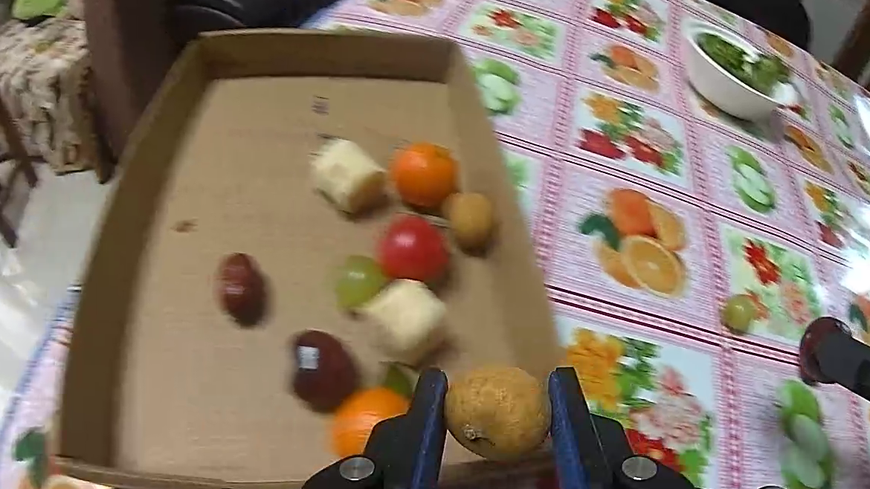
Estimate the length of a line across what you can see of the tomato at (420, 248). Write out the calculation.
Actual size ≈ 3.2 cm
Opposite edges: (380, 243), (448, 253)
Apparent size = √((448 − 380)² + (253 − 243)²) = 69 px
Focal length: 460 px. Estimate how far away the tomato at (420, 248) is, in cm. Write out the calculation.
Distance = focal length × actual size ÷ apparent size = 460 × 3.2 ÷ 69 = 21.3 cm
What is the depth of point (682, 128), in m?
0.387
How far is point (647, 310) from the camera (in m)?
0.255
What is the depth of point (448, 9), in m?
0.428
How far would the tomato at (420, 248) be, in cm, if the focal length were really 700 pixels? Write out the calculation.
Distance = focal length × actual size ÷ apparent size = 700 × 3.2 ÷ 69 = 32.5 cm
